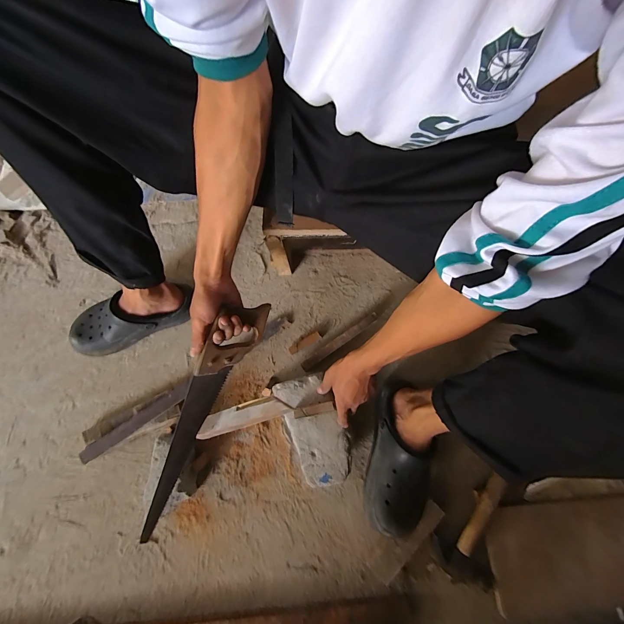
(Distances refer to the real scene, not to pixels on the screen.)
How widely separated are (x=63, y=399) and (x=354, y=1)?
84.5 cm

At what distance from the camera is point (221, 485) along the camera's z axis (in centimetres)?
61.6

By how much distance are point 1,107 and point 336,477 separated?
2.275 feet

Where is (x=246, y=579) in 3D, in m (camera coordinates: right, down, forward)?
(-0.129, 0.524, 0.574)

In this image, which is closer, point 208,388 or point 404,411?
point 208,388

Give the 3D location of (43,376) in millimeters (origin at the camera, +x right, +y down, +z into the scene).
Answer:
(-614, 147, 671)

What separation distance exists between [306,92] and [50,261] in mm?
803

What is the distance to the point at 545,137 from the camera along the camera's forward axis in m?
0.188

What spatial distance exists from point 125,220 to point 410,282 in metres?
0.588

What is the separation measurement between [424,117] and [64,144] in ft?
1.363

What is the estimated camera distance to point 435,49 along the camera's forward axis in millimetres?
180

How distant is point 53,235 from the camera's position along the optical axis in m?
0.755

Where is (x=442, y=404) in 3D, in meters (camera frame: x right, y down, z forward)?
(0.204, 0.145, 0.460)

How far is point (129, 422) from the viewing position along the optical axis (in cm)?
61.0

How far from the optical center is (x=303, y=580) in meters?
0.572

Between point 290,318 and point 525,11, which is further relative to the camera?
point 290,318

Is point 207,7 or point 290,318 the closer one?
point 207,7

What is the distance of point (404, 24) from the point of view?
0.170 meters

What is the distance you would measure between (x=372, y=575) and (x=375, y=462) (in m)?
0.223

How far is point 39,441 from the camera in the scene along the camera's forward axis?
0.636 meters

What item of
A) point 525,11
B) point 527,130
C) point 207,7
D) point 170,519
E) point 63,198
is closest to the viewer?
point 525,11

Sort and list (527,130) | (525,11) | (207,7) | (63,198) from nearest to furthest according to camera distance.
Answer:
1. (525,11)
2. (207,7)
3. (527,130)
4. (63,198)

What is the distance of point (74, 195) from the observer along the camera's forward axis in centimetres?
40.2
